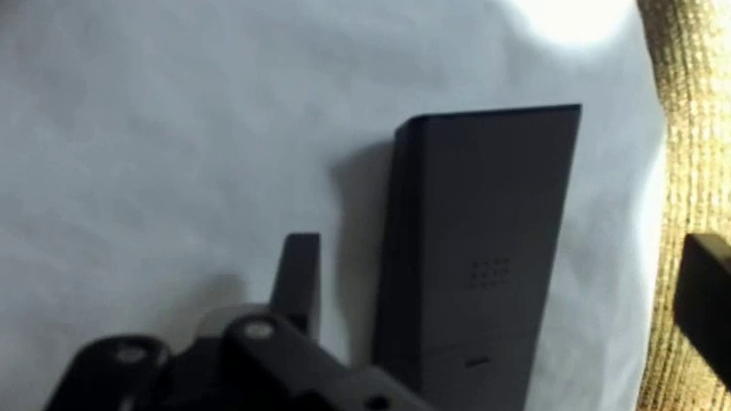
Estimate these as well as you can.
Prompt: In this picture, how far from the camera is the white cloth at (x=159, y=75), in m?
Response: 0.172 m.

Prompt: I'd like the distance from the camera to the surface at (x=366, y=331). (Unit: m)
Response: 0.188 m.

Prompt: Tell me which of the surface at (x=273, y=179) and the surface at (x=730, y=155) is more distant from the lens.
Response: The surface at (x=730, y=155).

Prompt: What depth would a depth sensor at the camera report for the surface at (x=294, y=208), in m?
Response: 0.179 m.

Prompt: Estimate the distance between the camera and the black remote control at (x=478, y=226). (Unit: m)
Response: 0.179 m.

